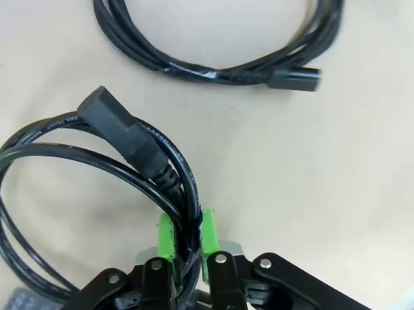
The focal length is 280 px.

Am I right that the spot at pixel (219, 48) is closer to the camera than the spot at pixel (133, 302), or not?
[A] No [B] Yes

A

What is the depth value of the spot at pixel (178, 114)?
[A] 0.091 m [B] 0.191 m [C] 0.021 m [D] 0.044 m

B

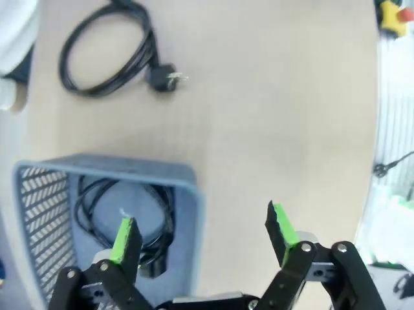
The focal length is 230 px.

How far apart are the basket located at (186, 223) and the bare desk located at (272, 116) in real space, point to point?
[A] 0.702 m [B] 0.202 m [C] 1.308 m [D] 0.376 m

B

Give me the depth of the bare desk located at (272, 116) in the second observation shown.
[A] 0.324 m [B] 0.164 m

A

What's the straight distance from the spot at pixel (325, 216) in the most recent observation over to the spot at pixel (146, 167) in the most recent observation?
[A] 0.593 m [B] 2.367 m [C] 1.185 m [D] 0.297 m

D

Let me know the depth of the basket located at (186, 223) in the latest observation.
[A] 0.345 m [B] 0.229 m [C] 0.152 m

A

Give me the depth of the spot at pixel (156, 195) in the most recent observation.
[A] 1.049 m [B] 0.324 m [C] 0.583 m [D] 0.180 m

B

